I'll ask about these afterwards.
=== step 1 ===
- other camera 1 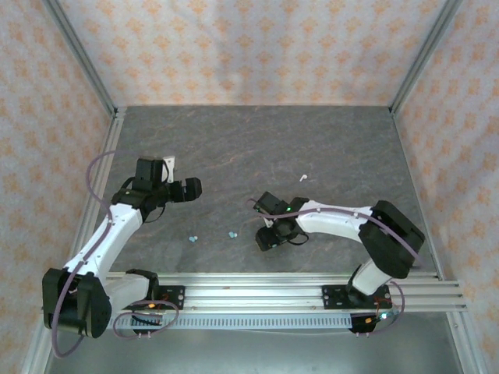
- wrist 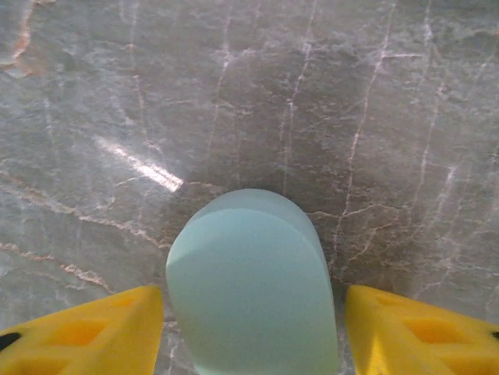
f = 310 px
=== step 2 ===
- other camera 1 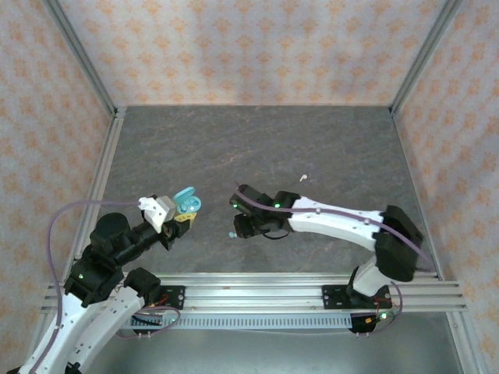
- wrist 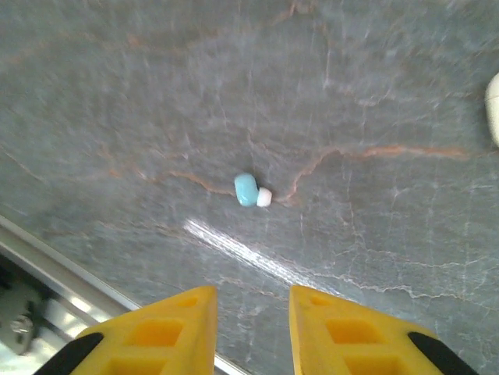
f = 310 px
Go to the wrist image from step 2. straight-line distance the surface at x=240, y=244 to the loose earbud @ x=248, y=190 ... 0.041 metres
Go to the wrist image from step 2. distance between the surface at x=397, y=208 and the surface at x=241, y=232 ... 0.102 metres
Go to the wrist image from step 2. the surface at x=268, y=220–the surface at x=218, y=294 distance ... 0.070 metres
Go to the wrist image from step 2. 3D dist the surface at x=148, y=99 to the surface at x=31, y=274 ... 0.200 metres
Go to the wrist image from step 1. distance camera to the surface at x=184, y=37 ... 0.082 metres
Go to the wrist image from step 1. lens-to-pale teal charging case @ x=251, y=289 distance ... 0.073 metres
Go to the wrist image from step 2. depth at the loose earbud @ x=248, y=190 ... 0.197 metres
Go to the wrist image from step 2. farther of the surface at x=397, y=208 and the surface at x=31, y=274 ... the surface at x=31, y=274
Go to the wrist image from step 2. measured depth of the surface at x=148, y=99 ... 0.229 metres
